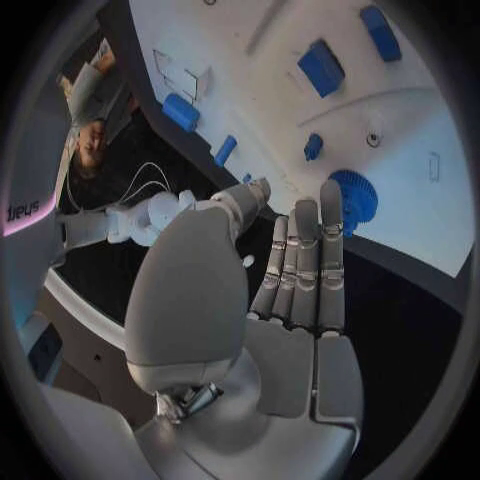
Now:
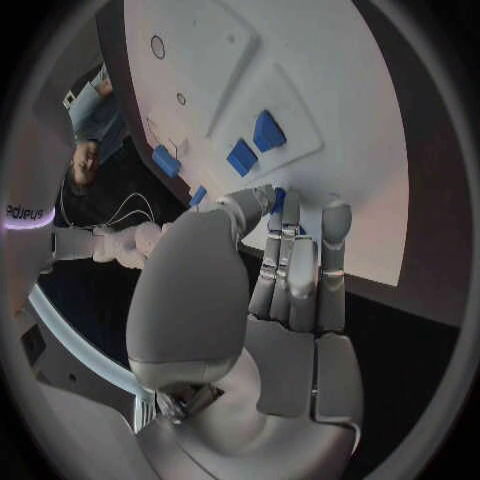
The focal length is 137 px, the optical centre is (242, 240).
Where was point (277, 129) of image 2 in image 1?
moved
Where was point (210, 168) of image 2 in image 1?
[245, 107]
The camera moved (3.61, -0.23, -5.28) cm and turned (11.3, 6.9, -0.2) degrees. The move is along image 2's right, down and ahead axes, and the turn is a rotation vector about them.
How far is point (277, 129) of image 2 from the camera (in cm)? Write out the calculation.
In image 1: it moved, so can't triangulate
Depth ≈ 8.0 cm
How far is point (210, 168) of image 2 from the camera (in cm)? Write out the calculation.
In image 1: (245, 107)
Lens distortion: too large to triangulate
Depth ≈ 19.7 cm
